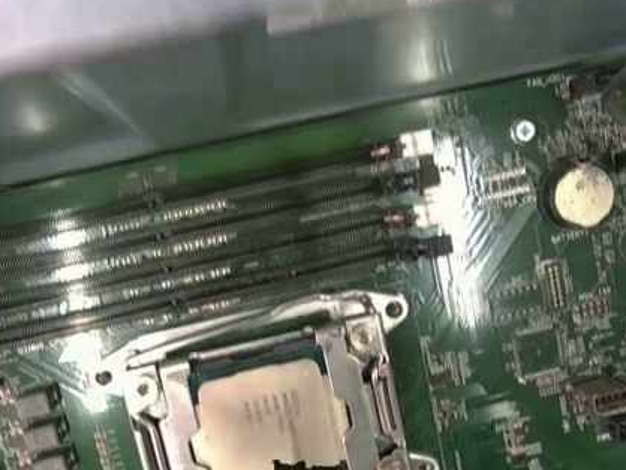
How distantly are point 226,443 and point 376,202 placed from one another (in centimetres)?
8.9

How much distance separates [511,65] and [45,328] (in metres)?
0.158

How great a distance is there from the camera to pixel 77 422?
182 mm

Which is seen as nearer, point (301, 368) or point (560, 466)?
point (301, 368)

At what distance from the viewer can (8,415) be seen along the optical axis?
0.584 feet

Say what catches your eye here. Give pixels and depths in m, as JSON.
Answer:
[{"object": "cpu", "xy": [267, 425], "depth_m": 0.183}]

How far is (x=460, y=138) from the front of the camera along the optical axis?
194 mm

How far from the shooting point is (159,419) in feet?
0.600

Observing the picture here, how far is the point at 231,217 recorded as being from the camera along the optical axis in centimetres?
18.4

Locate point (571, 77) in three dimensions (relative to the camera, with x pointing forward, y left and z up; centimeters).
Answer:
(19.9, -8.3, 5.1)

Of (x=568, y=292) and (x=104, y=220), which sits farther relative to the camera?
(x=568, y=292)

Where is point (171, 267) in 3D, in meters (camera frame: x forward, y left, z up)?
(0.182, 0.044, -0.010)

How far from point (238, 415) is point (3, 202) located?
97mm

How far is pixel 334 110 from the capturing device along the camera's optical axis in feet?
0.589

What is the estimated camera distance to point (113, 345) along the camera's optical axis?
182mm

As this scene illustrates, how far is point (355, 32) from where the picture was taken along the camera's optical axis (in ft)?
0.289

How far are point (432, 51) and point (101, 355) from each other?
0.435 feet
